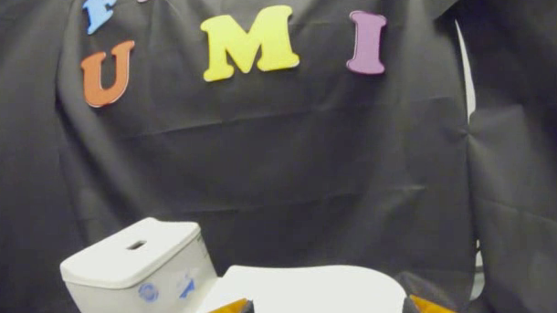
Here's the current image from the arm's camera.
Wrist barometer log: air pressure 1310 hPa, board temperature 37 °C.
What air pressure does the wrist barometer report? The wrist barometer reports an air pressure of 1310 hPa.
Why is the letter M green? It's yellow, not green.
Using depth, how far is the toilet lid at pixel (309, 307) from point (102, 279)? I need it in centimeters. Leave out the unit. 41.7
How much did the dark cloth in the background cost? I can't tell the price of the cloth from a photo.
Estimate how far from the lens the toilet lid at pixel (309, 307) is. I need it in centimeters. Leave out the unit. 51.5
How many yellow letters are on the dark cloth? There is one yellow letter on the dark cloth.
